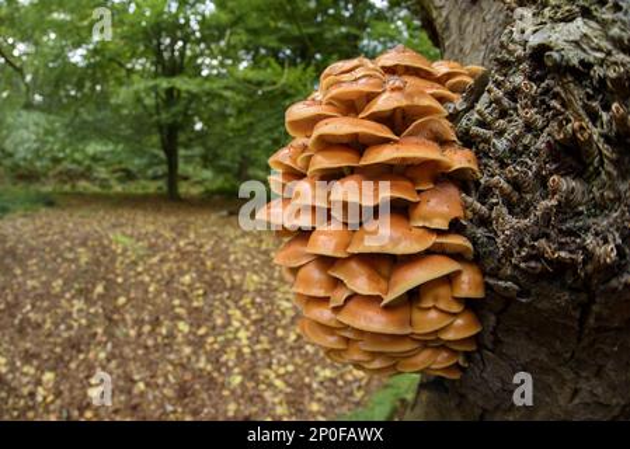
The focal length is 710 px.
Estimate how far from the lens the bracket of mushrooms is.
[A] 0.905 metres
[B] 0.447 metres
Answer: [B] 0.447 metres
Can you tell how far the small mushroom cap near (390, 236) is from the camera?
[A] 0.444 metres
[B] 0.229 metres
Answer: [A] 0.444 metres
Tell me how far into the scene the spot at pixel (483, 284) sits, measured from the camera.
[A] 0.652 metres
[B] 0.305 metres
[C] 0.954 metres
[D] 0.446 metres
Answer: [D] 0.446 metres
What is the direct line distance between the bracket of mushrooms near (417, 215) and the small mushroom cap near (390, 236)?
[A] 0.090 metres
[B] 0.044 metres
[C] 0.022 metres
Answer: [C] 0.022 metres
How far is the spot at pixel (382, 174) from where the picture was taken?
[A] 1.473 metres
[B] 0.822 metres
[C] 2.639 metres
[D] 0.459 metres
Answer: [D] 0.459 metres
What is the distance between the camera and the spot at pixel (459, 242)?
[A] 0.634 metres
[B] 0.439 metres
Answer: [B] 0.439 metres
In this picture, how far from the camera is the spot at pixel (486, 323)?
[A] 0.459 metres
[B] 1.991 metres
[C] 0.220 metres
[D] 0.956 metres
Answer: [A] 0.459 metres
